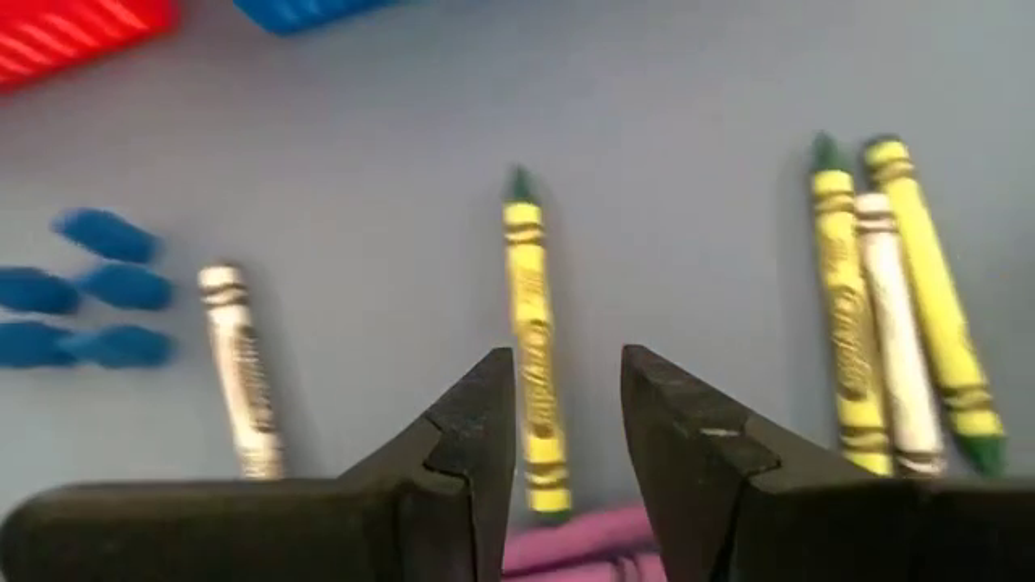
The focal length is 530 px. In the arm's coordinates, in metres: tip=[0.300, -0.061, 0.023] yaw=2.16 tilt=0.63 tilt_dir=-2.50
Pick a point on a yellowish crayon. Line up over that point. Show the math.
Yellowish crayon: pixel (861, 390)
Where the gripper would land: (563, 390)
Error right in the picture ≈ 0.072 m
Error up in the picture ≈ -0.001 m
Picture right, in the arm's axes = (cos(yaw), sin(yaw)) = (cos(2.16), sin(2.16)) = (-0.556, 0.831)
Picture up, in the arm's axes = (-sin(yaw), cos(yaw)) = (-0.831, -0.556)
Move = error right · picture right + error up · picture up = 0.072 · (-0.556, 0.831) + (-0.001) · (-0.831, -0.556) = (-0.039, 0.060) m
New position = tip + move = (0.300, -0.061) + (-0.039, 0.060) = (0.261, -0.001) m
Distance to move = √((-0.039)² + 0.060²) = 0.072 m
Already lined up (within 0.02 m)? 0.072 ≥ 0.02, so no
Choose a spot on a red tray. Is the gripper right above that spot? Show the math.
Red tray: pixel (59, 33)
Where the gripper would land: (563, 390)
Error right in the picture ≈ -0.138 m
Error up in the picture ≈ 0.096 m
Picture right, in the arm's axes = (cos(yaw), sin(yaw)) = (cos(2.16), sin(2.16)) = (-0.556, 0.831)
Picture up, in the arm's axes = (-sin(yaw), cos(yaw)) = (-0.831, -0.556)
Move = error right · picture right + error up · picture up = -0.138 · (-0.556, 0.831) + 0.096 · (-0.831, -0.556) = (-0.003, -0.168) m
New position = tip + move = (0.300, -0.061) + (-0.003, -0.168) = (0.297, -0.229) m
Distance to move = √((-0.003)² + (-0.168)²) = 0.168 m
Lined up (within 0.02 m)? 0.168 ≥ 0.02, so no
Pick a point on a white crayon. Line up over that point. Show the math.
White crayon: pixel (220, 277)
Where the gripper would land: (563, 390)
Error right in the picture ≈ -0.089 m
Error up in the picture ≈ 0.028 m
Picture right, in the arm's axes = (cos(yaw), sin(yaw)) = (cos(2.16), sin(2.16)) = (-0.556, 0.831)
Picture up, in the arm's axes = (-sin(yaw), cos(yaw)) = (-0.831, -0.556)
Move = error right · picture right + error up · picture up = -0.089 · (-0.556, 0.831) + 0.028 · (-0.831, -0.556) = (0.026, -0.090) m
New position = tip + move = (0.300, -0.061) + (0.026, -0.090) = (0.326, -0.151) m
Distance to move = √(0.026² + (-0.090)²) = 0.094 m
Already lined up (within 0.02 m)? 0.094 ≥ 0.02, so no
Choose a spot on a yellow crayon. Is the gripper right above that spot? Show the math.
Yellow crayon: pixel (961, 380)
Where the gripper would land: (563, 390)
Error right in the picture ≈ 0.097 m
Error up in the picture ≈ 0.001 m
Picture right, in the arm's axes = (cos(yaw), sin(yaw)) = (cos(2.16), sin(2.16)) = (-0.556, 0.831)
Picture up, in the arm's axes = (-sin(yaw), cos(yaw)) = (-0.831, -0.556)
Move = error right · picture right + error up · picture up = 0.097 · (-0.556, 0.831) + 0.001 · (-0.831, -0.556) = (-0.055, 0.080) m
New position = tip + move = (0.300, -0.061) + (-0.055, 0.080) = (0.245, 0.019) m
Distance to move = √((-0.055)² + 0.080²) = 0.097 m
Lined up (within 0.02 m)? 0.097 ≥ 0.02, so no
